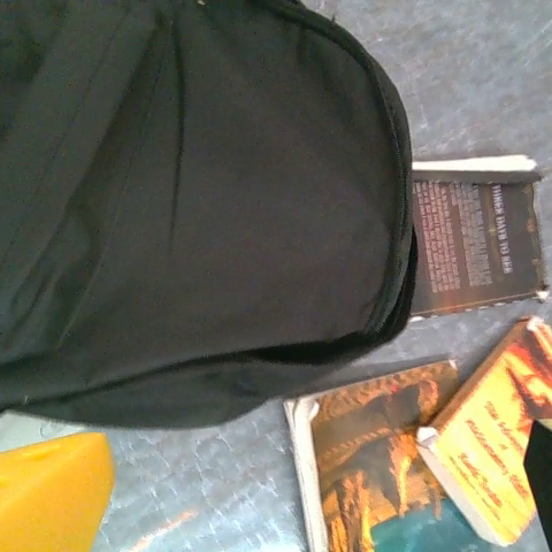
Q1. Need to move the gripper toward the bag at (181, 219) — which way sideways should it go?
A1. left

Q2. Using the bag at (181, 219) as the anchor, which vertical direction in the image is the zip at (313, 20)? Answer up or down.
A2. up

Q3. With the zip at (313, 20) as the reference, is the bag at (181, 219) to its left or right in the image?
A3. left

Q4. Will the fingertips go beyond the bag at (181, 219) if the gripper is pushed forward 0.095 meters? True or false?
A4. False.

